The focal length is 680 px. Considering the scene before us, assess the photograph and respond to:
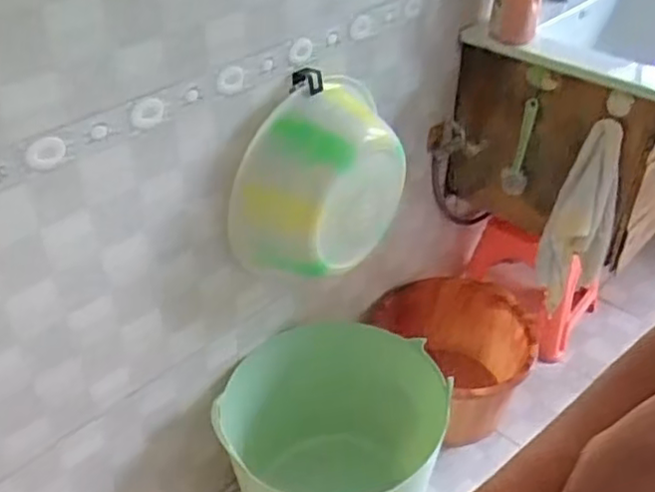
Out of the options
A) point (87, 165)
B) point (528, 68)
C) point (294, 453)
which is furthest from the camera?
point (294, 453)

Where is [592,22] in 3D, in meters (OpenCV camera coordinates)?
(0.501, -0.422, 1.291)

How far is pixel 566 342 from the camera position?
159.5cm

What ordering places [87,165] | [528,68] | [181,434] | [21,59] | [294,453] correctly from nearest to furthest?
[21,59]
[87,165]
[528,68]
[181,434]
[294,453]

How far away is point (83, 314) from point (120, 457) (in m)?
0.33

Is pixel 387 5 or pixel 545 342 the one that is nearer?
pixel 387 5

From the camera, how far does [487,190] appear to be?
4.749 ft

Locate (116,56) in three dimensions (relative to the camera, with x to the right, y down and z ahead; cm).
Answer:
(-24.5, -22.0, 78.1)

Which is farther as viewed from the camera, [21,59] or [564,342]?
[564,342]

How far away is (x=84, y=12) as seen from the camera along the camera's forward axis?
702mm

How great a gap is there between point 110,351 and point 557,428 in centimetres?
80.2

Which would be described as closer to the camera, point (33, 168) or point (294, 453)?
point (33, 168)

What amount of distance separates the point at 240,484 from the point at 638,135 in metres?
1.04

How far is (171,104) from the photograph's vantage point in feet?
2.92

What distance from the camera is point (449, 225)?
1.52m

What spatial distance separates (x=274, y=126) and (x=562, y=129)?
0.53 metres

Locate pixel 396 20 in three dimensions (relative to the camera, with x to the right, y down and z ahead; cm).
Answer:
(10.5, -34.4, 103.7)

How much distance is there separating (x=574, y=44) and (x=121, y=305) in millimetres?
953

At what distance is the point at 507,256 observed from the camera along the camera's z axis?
1646 millimetres

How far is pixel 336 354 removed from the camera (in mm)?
1515

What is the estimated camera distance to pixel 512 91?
1.16 metres

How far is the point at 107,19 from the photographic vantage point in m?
0.72

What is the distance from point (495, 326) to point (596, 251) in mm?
329
